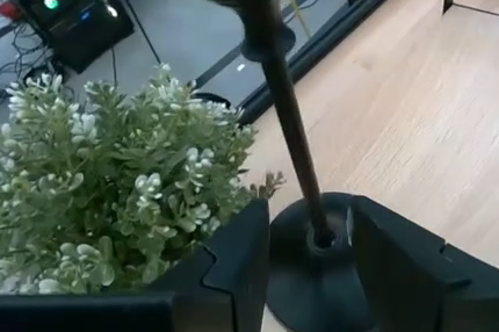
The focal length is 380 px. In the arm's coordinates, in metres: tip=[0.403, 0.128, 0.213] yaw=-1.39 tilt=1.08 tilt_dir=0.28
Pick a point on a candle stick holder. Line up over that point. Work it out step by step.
Candle stick holder: pixel (297, 163)
Going straight down, the gripper lands at: (305, 209)
Offset right in the image: about 0.000 m
Offset up in the image: about 0.009 m
Image right, in the arm's axes = (cos(yaw), sin(yaw)) = (cos(-1.39), sin(-1.39)) = (0.180, -0.984)
Image up, in the arm's axes = (-sin(yaw), cos(yaw)) = (0.984, 0.180)
Move = offset right * image right + offset up * image up = 0.000 * (0.180, -0.984) + 0.009 * (0.984, 0.180) = (0.009, 0.002) m
Target = tip + move = (0.403, 0.128) + (0.009, 0.002) = (0.412, 0.130) m
Length of the move = sqrt(0.009^2 + 0.002^2) = 0.009 m
Lined up already (within 0.02 m)? 0.009 < 0.02, so yes
